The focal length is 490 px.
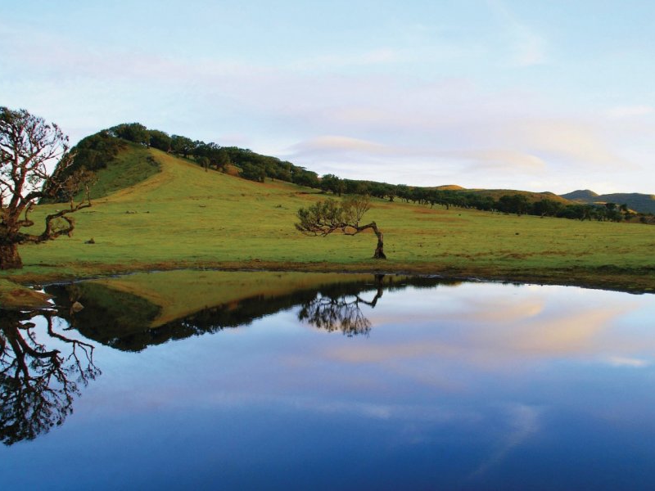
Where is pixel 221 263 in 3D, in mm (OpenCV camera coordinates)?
(-8662, 1506, 39797)

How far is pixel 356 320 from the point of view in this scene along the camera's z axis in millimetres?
21149

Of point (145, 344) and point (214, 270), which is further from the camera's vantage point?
point (214, 270)

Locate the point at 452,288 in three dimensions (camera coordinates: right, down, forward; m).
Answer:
(7.73, 2.66, 30.42)

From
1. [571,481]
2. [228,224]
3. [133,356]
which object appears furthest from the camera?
[228,224]

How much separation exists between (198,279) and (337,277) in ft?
31.9

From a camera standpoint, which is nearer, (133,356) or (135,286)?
(133,356)

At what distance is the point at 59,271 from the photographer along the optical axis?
32.6 metres

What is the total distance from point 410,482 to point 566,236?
66307mm

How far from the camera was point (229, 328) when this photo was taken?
62.8 ft

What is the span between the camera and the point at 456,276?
35.7 metres

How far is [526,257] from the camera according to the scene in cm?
4324

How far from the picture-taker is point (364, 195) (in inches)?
1766

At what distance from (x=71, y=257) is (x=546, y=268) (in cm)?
3761

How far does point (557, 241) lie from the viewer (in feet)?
190

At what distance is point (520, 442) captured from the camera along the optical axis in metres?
9.72

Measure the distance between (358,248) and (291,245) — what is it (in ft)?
24.7

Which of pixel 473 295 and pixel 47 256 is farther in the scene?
pixel 47 256

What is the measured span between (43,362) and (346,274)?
24493 mm

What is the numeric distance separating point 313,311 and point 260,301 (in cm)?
339

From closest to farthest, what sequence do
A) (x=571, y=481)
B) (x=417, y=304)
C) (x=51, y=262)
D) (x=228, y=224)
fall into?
(x=571, y=481) < (x=417, y=304) < (x=51, y=262) < (x=228, y=224)

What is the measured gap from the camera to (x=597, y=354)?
52.2 ft

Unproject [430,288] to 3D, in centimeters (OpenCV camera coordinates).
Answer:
(635, 266, 3038)
